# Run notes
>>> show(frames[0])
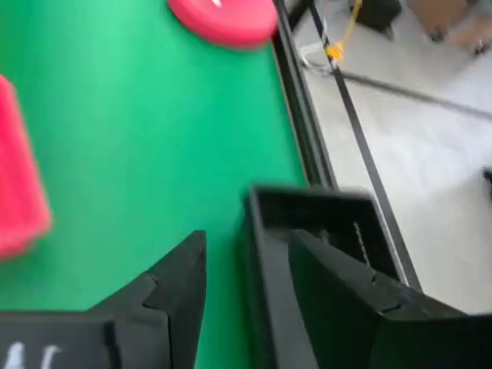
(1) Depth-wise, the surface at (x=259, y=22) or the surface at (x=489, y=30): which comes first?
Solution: The surface at (x=259, y=22).
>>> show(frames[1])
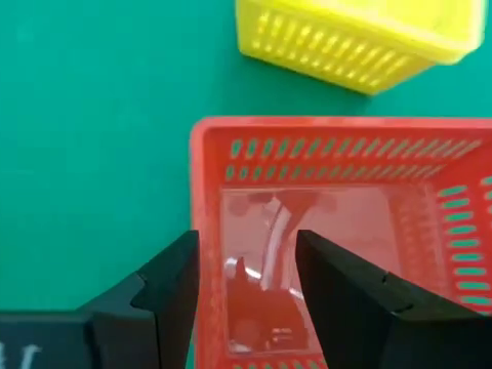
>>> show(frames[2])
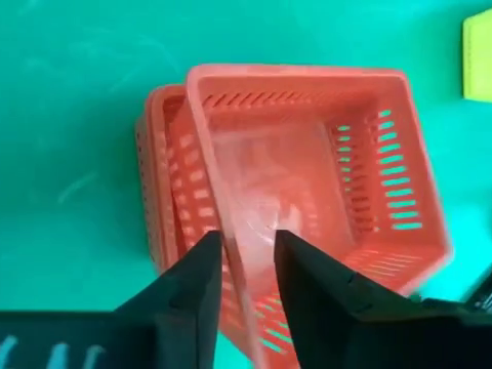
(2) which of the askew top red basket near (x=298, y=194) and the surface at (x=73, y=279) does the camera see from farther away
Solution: The askew top red basket near (x=298, y=194).
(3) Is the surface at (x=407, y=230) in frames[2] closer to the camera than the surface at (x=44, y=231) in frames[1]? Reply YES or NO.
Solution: NO.
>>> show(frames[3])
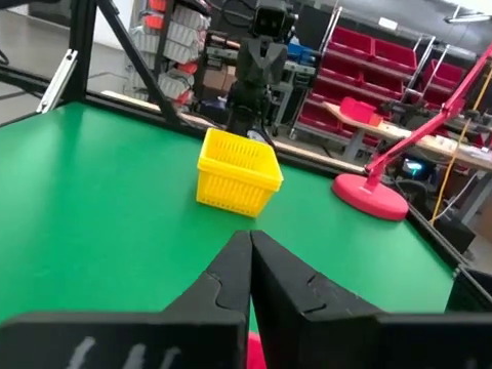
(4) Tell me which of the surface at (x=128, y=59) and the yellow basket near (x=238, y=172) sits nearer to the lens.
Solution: The yellow basket near (x=238, y=172).
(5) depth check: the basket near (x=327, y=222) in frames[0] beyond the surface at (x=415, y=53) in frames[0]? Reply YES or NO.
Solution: NO.
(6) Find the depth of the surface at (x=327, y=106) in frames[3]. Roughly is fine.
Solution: 9 ft.
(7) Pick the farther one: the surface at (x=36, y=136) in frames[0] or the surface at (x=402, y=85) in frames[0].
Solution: The surface at (x=402, y=85) in frames[0].
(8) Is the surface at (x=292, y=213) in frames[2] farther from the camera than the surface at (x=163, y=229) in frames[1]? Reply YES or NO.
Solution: YES.
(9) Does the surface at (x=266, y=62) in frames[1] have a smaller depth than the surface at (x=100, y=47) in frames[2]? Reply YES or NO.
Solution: NO.
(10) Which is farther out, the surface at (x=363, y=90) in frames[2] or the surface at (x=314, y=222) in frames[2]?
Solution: The surface at (x=314, y=222) in frames[2].
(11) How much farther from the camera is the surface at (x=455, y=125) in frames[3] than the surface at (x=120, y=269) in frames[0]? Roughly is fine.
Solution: 10 ft.
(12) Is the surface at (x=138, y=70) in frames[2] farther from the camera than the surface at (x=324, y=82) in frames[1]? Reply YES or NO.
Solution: NO.
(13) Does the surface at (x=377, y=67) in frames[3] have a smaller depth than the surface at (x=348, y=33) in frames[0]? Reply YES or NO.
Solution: NO.
